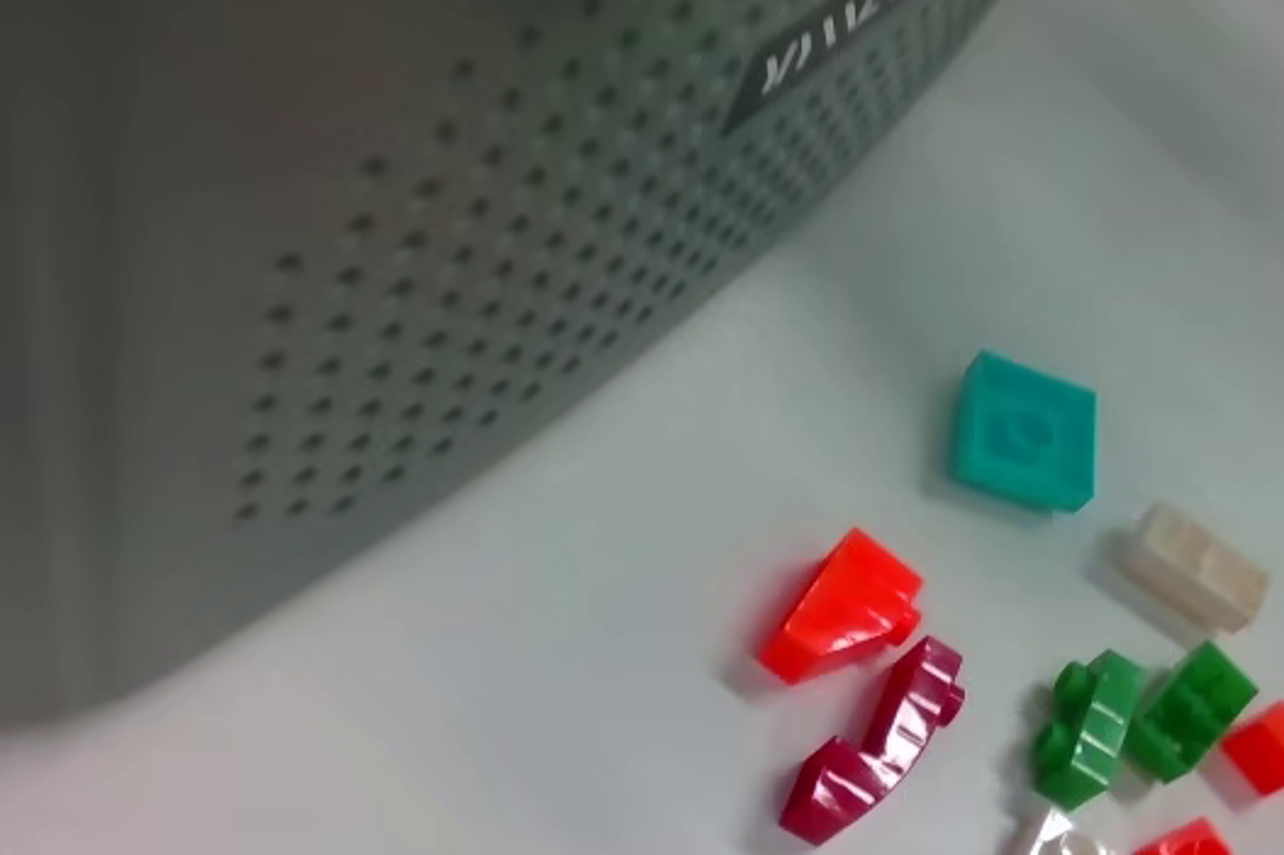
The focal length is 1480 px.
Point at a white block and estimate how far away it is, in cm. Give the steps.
Position in the image: (1178, 559)
Edges: (1135, 532), (1255, 611)
Size in pixels = √((1255 − 1135)² + (611 − 532)²) = 144 px
Actual size ≈ 3.3 cm
Distance from the camera = focal length × actual size / size in pixels = 1480 × 3.3 / 144 = 33.9 cm
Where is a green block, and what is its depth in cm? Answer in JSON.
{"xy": [1204, 697], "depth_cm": 32.6}
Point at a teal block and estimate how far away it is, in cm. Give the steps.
Position in the image: (1026, 425)
Edges: (958, 412), (1094, 457)
Size in pixels = √((1094 − 958)² + (457 − 412)²) = 143 px
Actual size ≈ 3.4 cm
Distance from the camera = focal length × actual size / size in pixels = 1480 × 3.4 / 143 = 35.2 cm
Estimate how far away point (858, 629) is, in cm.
29.6
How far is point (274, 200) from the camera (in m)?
0.153
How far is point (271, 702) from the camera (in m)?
0.262
